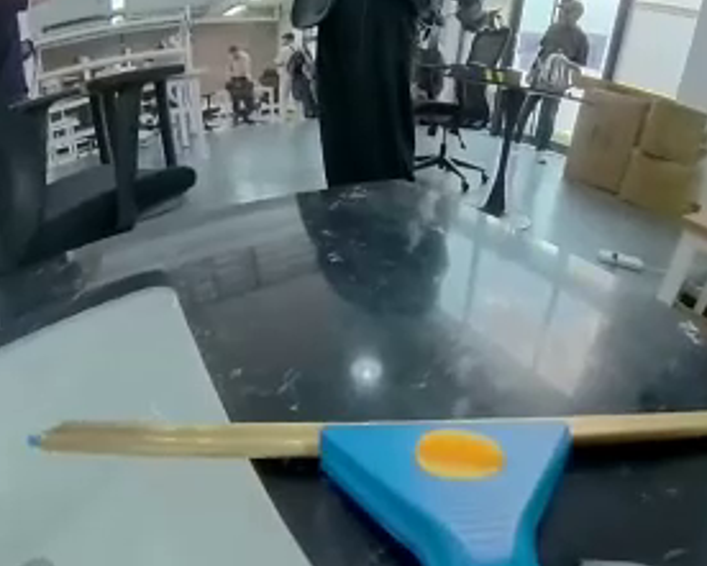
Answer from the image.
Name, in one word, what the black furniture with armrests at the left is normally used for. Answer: Sitting
What is the Euclidean distance between the spot at <531, 29> and the point at <185, 444>, in centimeters? Answer: 585
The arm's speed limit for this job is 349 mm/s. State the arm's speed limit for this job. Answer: 349 mm/s
i need the depth for the spot at <531, 29>
(in centimeters) Answer: 439
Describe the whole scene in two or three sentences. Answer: A shiny dark tabletop fills the foreground, with a pale flat surface at the lower left and a blue triangular piece with an orange oval in front of a long tan strip. Behind it is a bright room with office chairs, cardboard boxes and white shelving or tables. Several people are standing in the background, including someone in long black clothing near the table.
Give me the range from the camera to the spot at <341, 405>. (in centimeters) Answer: 18
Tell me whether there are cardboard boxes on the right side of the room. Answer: Yes, there are brown cardboard boxes on the right.
